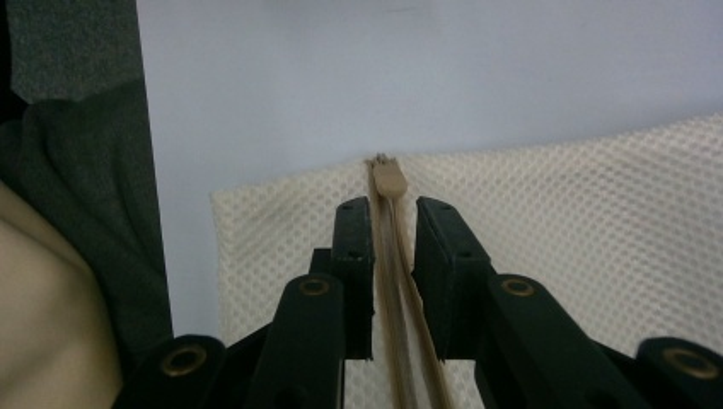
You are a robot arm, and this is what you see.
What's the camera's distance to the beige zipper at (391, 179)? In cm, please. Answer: 13.5 centimeters.
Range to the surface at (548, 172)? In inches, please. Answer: 6.3 inches.
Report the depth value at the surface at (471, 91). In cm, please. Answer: 17.2 centimeters.
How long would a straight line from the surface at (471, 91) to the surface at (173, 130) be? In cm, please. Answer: 13.5 centimeters.
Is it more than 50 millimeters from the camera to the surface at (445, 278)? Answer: Yes.
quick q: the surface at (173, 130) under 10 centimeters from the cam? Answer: No.
